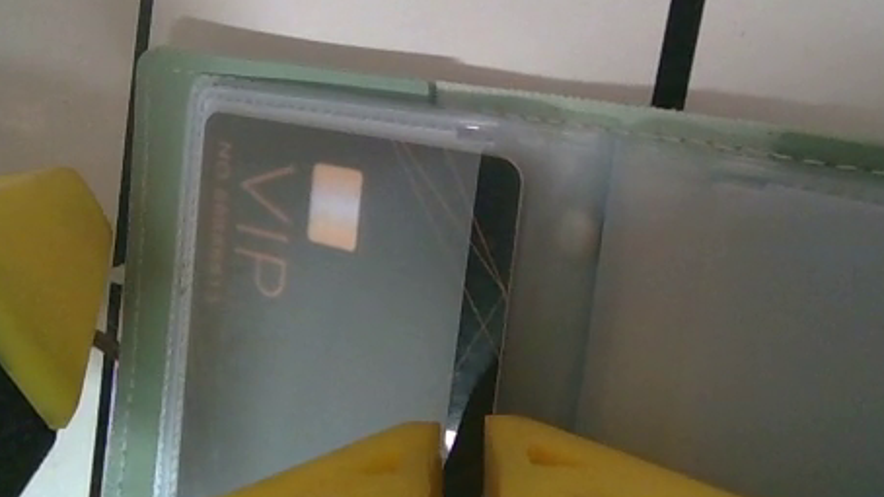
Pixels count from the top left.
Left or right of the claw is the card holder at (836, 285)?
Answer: right
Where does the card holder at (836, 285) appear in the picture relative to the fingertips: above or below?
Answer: above
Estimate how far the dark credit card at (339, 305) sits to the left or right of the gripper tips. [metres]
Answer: left: 0.018 metres
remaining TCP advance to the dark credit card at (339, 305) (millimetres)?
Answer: 24 millimetres
